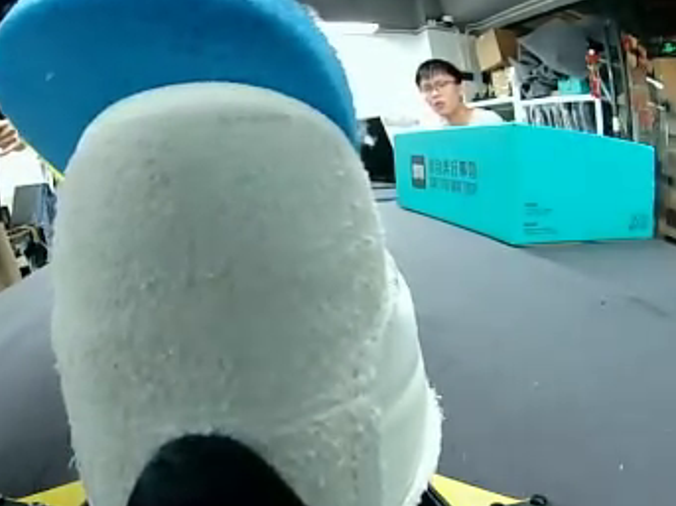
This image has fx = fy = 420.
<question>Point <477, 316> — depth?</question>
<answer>The depth is 26.6 centimetres.</answer>
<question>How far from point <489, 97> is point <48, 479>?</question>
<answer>My estimate is 537.5 centimetres.</answer>
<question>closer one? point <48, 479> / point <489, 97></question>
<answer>Closer: point <48, 479></answer>
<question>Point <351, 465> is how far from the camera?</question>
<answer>5.8 centimetres, roughly.</answer>
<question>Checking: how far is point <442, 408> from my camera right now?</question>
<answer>Depth: 16.8 centimetres.</answer>
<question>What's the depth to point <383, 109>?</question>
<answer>467.6 centimetres or so.</answer>
